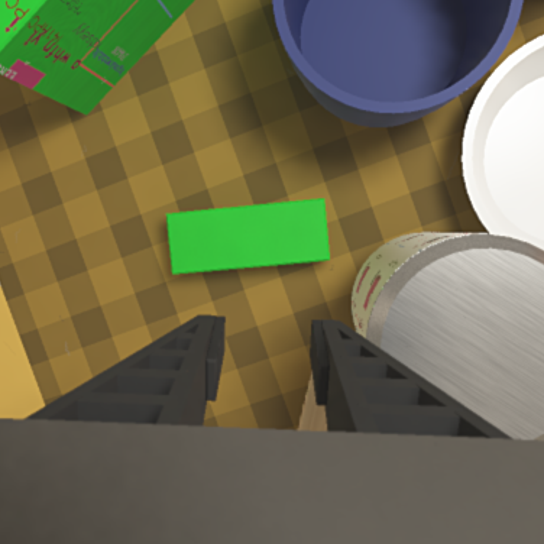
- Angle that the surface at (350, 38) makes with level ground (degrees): 0
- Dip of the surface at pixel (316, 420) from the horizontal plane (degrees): 0
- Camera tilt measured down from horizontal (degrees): 84
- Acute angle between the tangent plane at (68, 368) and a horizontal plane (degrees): 0
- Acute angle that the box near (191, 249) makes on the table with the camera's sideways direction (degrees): 5
